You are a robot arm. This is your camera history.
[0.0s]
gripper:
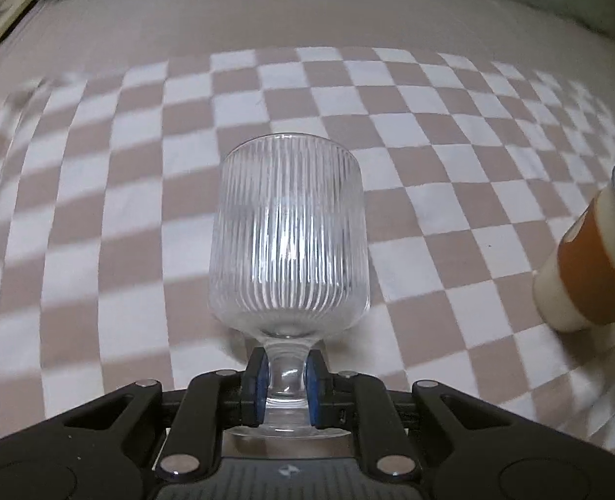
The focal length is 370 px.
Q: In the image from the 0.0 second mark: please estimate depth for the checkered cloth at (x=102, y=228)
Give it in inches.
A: 8.1 inches.
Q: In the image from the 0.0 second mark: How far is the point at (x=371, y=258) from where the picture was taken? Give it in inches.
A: 8.6 inches.
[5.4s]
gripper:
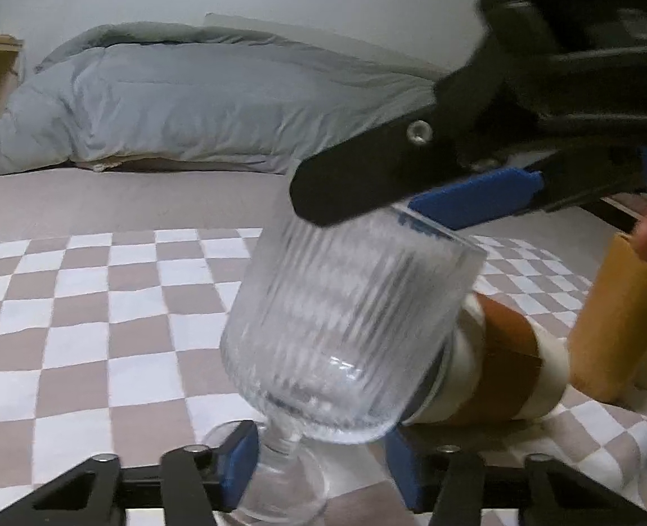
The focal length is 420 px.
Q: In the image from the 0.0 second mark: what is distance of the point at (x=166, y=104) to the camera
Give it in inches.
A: 10.4 inches.
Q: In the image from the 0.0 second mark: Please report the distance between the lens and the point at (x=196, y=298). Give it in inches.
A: 7.6 inches.
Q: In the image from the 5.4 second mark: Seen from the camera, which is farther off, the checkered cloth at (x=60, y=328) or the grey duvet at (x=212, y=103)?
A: The grey duvet.
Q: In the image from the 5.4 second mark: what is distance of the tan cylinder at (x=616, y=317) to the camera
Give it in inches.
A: 10.0 inches.
